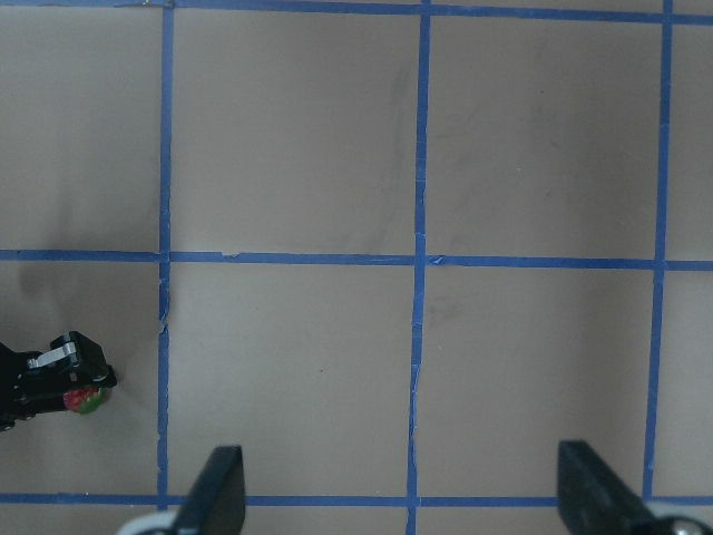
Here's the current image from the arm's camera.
| fingertip-to-strawberry distance | 0.411m. |
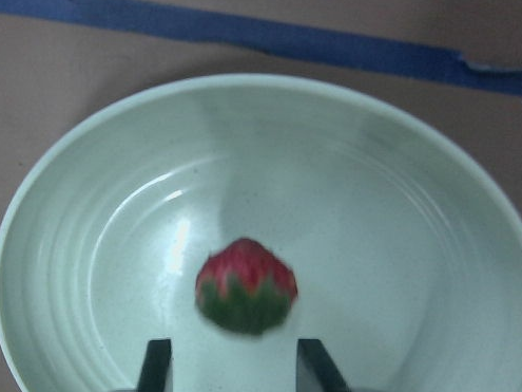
| fingertip-to-strawberry distance | 0.027m. |
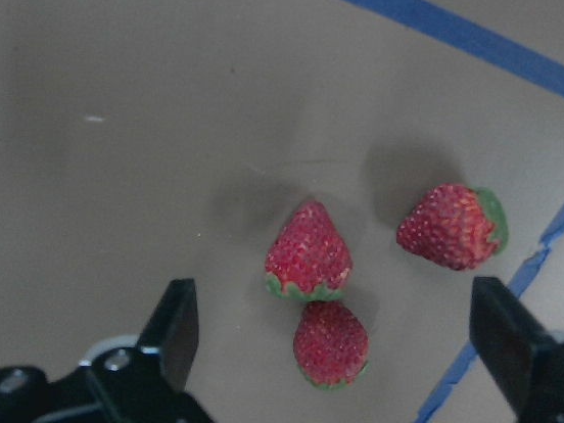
| fingertip-to-strawberry @ <457, 228> distance | 0.049m. |
